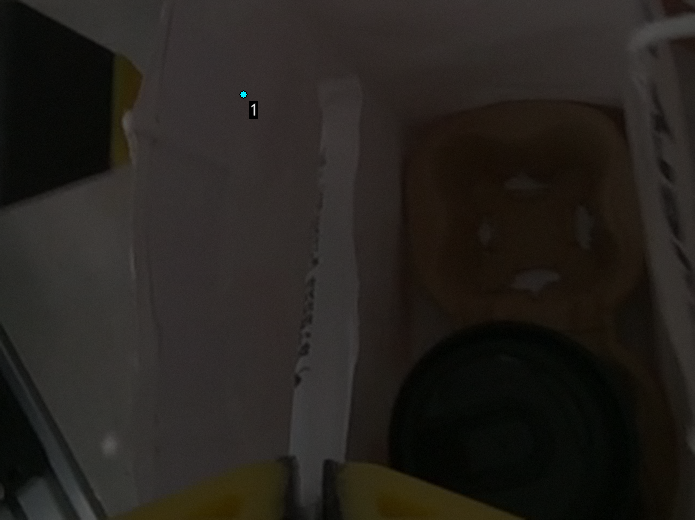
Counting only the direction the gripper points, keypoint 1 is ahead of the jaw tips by 6.9 inches.
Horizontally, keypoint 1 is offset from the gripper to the left.
